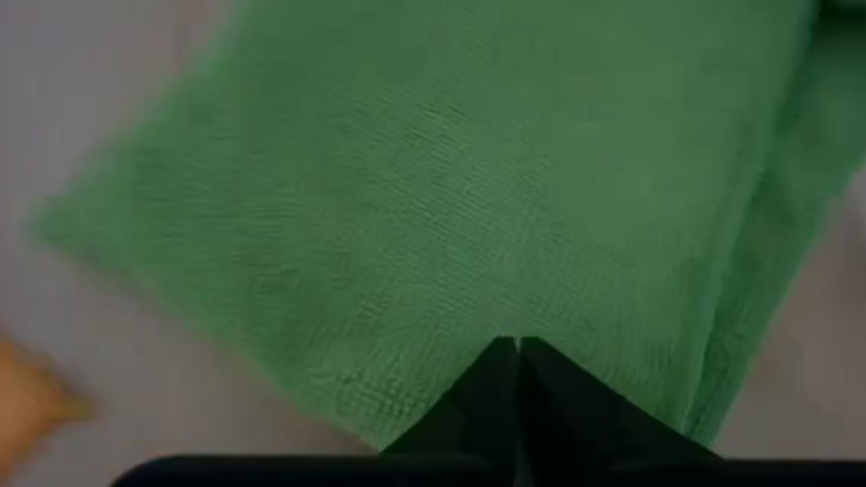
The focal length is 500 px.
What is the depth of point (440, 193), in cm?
12.4
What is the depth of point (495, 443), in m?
0.061
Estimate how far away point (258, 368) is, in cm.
11.2
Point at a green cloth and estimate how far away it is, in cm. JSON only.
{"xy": [492, 199], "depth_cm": 12.6}
